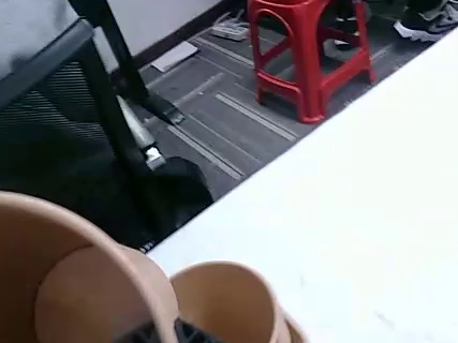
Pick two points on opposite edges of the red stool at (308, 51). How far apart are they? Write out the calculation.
True size ≈ 33.3 cm
Edge pixels: (255, 58), (367, 45)
Size in pixels = √((367 − 255)² + (58 − 45)²) = 113 px
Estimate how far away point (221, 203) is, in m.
0.49
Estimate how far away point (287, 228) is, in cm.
45.1
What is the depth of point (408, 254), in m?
0.41
